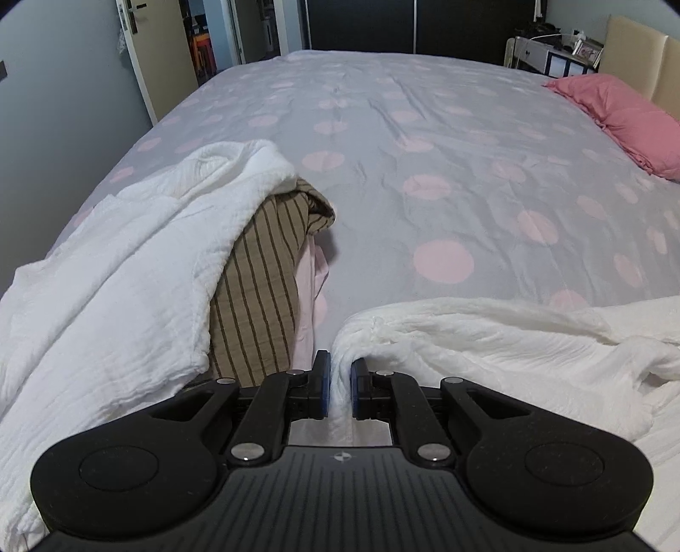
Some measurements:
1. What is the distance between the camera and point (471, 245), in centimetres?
37.4
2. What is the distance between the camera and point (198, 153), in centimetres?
29.5
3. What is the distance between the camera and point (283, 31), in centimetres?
164.9
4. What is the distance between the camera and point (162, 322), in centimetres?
19.5
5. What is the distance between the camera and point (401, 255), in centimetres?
36.7
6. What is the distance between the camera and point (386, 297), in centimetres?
33.1
